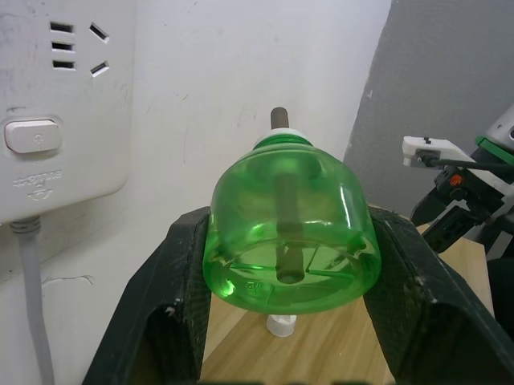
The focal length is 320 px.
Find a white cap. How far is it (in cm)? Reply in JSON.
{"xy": [281, 325], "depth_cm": 30.0}
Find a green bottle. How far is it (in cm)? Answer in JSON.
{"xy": [291, 249], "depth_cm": 7.2}
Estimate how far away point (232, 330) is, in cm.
30.4
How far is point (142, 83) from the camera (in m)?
0.196
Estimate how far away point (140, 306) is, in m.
0.061
